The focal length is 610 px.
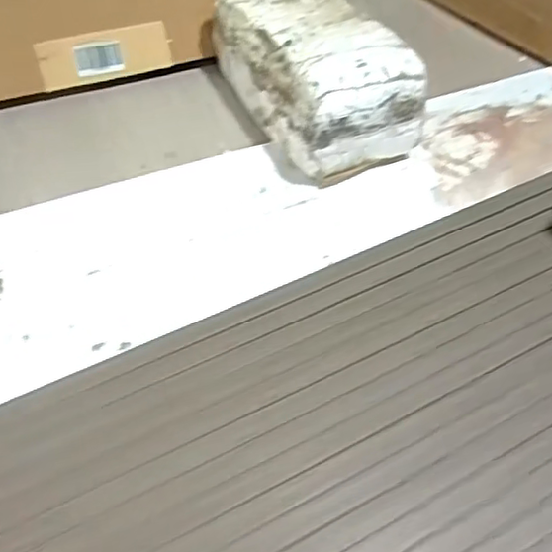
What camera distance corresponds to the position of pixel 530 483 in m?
0.321

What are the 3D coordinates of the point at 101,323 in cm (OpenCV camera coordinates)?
(-13.6, 3.8, 47.5)

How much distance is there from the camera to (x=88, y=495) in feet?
1.056

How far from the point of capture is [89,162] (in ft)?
2.002

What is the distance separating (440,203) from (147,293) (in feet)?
0.953

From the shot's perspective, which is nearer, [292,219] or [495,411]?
[495,411]

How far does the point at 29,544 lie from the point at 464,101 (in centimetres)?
62.7

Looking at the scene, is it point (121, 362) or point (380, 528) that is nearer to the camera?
point (380, 528)

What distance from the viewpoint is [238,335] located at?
39.0 cm

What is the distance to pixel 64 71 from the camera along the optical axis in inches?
26.46

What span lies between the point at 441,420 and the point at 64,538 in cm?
21.3

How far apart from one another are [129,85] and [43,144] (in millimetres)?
132

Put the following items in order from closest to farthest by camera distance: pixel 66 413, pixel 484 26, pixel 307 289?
pixel 66 413 < pixel 307 289 < pixel 484 26

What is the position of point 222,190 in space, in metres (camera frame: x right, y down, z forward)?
(-0.051, -0.081, 0.582)

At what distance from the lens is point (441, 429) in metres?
0.342

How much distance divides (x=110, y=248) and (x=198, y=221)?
81mm

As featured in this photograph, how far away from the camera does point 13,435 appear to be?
33.9cm

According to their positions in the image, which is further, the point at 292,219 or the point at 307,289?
the point at 292,219

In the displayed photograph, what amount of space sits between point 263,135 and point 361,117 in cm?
13.8

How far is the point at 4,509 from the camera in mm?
311

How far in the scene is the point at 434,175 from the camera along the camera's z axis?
0.621m

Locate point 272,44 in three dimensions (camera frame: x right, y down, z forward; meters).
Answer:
(-0.003, -0.216, 0.582)

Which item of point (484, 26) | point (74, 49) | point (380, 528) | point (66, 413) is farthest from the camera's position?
point (484, 26)
